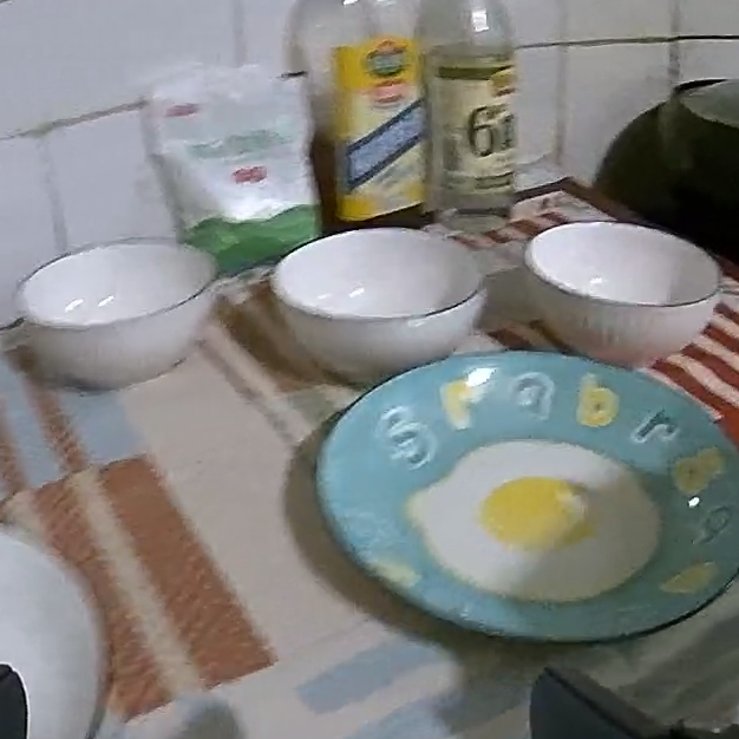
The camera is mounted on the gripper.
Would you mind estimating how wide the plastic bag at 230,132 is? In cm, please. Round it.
About 10 cm.
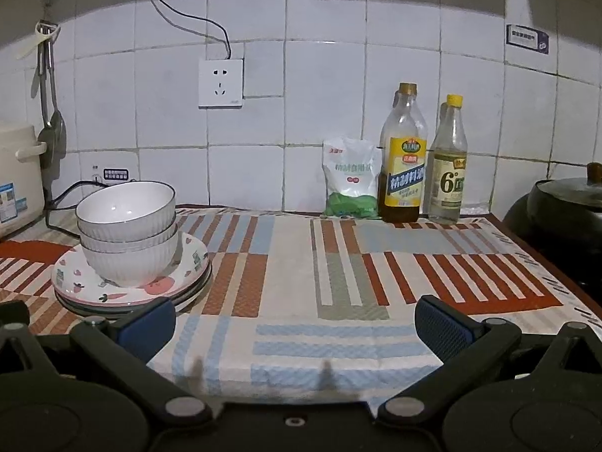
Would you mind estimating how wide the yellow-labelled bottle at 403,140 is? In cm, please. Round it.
About 8 cm.
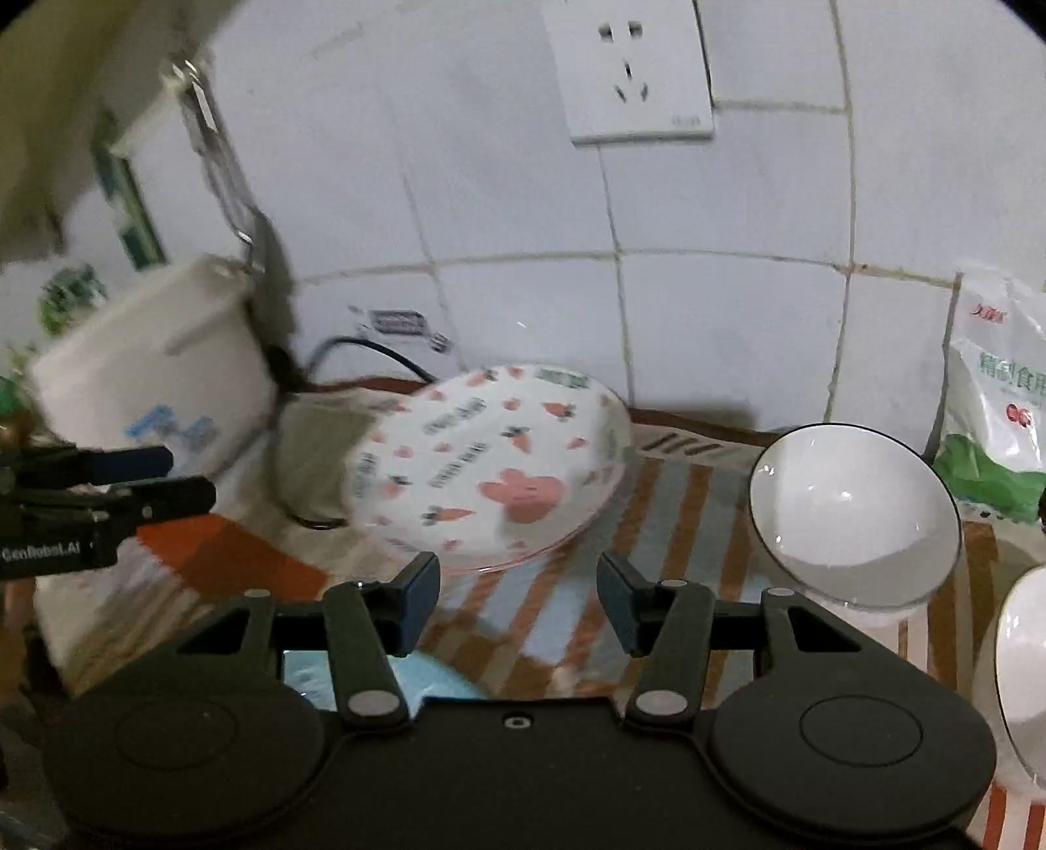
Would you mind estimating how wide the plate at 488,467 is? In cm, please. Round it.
About 19 cm.
